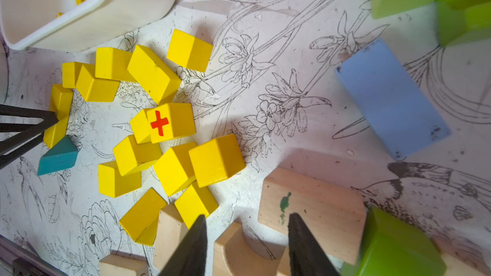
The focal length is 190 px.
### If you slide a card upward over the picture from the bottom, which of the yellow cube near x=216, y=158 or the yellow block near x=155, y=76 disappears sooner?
the yellow cube

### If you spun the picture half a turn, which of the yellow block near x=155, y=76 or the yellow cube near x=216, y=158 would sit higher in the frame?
the yellow cube

